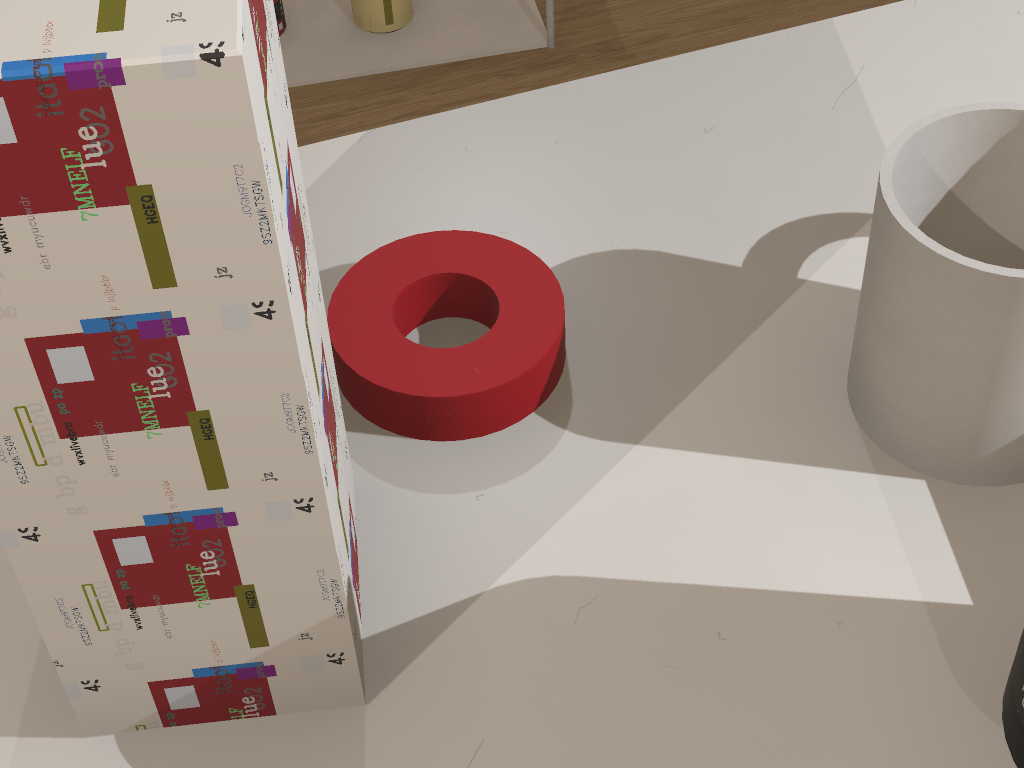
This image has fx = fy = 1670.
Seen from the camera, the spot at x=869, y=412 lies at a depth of 47 cm.
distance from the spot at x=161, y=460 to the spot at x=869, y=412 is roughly 21 cm
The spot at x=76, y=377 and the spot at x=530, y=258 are 21 cm apart.
